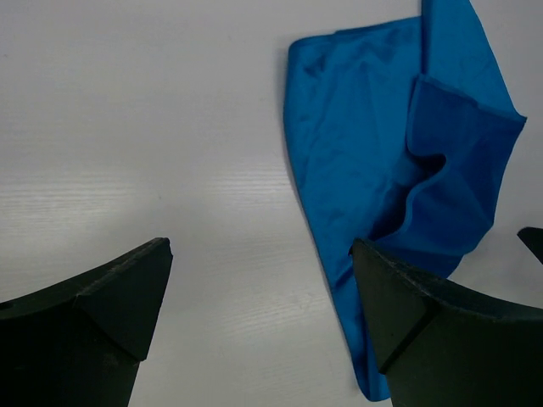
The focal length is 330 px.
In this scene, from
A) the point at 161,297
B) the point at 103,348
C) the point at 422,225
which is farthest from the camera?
the point at 422,225

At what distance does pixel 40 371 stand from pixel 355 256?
11.9 cm

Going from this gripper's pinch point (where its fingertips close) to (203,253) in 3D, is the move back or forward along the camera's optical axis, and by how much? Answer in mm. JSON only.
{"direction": "forward", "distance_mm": 159}

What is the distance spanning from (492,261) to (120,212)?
480mm

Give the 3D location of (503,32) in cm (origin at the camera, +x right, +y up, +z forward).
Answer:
(33.4, 25.6, 47.8)

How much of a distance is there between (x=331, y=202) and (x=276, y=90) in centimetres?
13.2

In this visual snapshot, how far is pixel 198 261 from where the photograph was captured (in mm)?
307

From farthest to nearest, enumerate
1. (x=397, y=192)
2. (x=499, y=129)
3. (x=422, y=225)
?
(x=499, y=129) → (x=397, y=192) → (x=422, y=225)

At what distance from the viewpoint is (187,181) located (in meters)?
0.304

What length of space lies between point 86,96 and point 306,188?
8.60 inches

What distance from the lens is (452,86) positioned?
0.432 metres

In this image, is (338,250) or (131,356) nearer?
(131,356)

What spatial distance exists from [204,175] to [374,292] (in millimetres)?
224

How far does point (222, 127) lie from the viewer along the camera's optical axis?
31.8cm

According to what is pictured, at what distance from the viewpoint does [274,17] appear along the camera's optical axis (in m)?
0.340

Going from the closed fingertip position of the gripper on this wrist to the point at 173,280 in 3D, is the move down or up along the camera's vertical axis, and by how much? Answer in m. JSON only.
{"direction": "down", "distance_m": 0.049}

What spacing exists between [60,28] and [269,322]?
31.8 cm

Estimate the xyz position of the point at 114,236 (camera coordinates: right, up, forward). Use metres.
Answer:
(-0.135, -0.024, 0.281)

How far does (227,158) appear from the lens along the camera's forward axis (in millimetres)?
319

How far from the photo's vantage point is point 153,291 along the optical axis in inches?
5.12

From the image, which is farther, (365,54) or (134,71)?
(365,54)

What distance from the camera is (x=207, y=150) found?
31.2 centimetres

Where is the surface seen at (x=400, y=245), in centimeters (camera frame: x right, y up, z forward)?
(13.4, -3.9, 34.8)

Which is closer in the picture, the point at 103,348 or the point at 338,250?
the point at 103,348

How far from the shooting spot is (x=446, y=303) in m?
0.076

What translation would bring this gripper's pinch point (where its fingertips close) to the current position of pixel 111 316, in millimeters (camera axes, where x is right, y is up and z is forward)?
(-42, -16, -53)

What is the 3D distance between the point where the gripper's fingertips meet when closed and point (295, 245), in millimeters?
199
